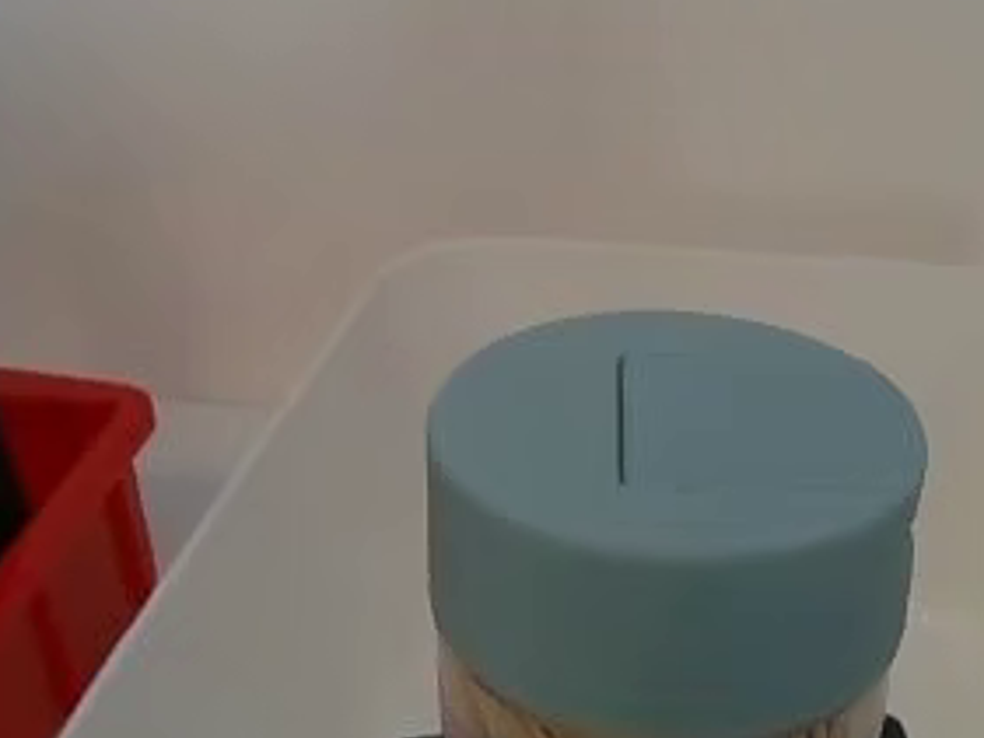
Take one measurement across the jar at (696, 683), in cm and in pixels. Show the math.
True size ≈ 3.9 cm
Edge pixels: (443, 695), (884, 675)
Size in the image = √((884 - 443)² + (695 - 675)²) = 441 px
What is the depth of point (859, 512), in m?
0.110
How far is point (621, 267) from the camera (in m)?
0.394
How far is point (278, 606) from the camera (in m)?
0.320
